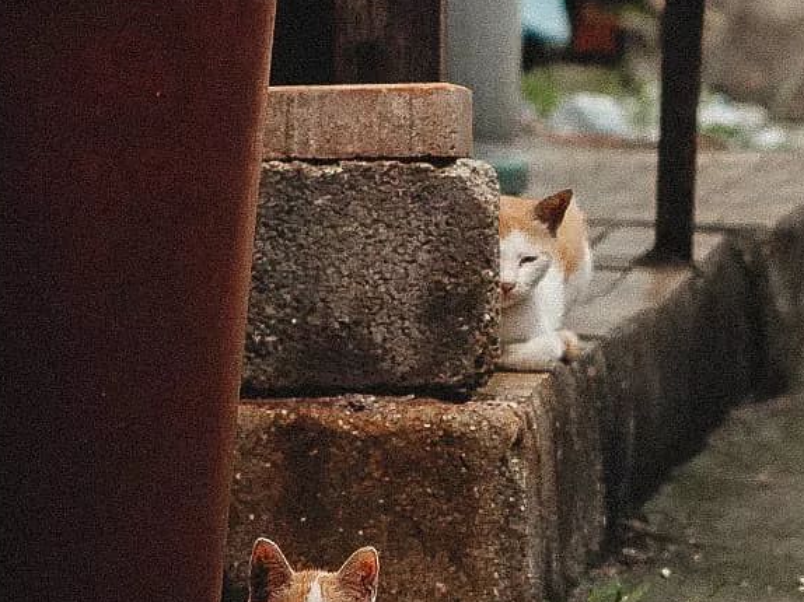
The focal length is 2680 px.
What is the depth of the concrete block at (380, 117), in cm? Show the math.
Edge pixels: (264, 124), (473, 121)
True size ~ 30.2 cm
Apparent size = sqrt((473 - 264)**2 + (124 - 121)**2) = 209 px
Depth = focal length * true size / apparent size = 2680 * 30.2 / 209 = 387.3 cm
